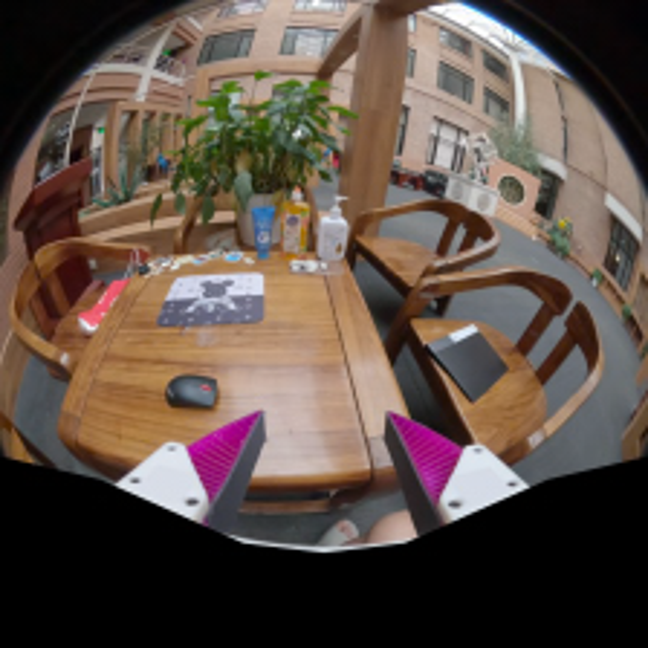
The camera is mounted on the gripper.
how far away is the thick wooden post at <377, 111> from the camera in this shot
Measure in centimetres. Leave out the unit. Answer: 121.8
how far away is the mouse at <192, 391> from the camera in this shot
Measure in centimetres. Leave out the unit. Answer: 34.5
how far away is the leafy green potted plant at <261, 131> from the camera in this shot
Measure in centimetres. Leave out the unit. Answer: 90.9
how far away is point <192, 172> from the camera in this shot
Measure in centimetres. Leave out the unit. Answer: 101.0
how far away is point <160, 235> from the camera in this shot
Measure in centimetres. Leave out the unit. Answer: 151.5
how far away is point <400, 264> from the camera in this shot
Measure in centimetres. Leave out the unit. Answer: 120.5
